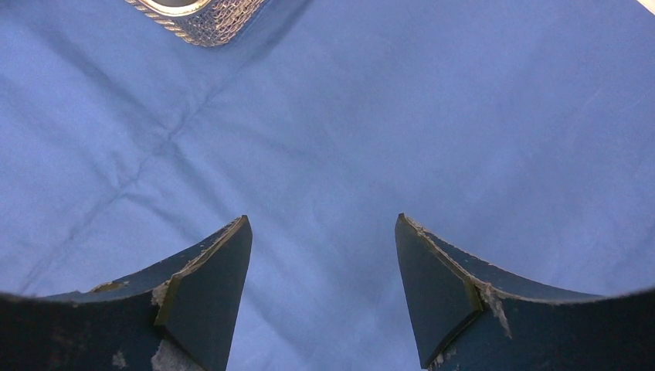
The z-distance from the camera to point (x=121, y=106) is 26 cm.
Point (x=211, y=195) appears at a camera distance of 26 cm.
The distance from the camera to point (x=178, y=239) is 25 cm.
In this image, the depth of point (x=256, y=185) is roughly 26 cm.
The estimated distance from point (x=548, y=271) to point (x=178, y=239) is 29 cm.
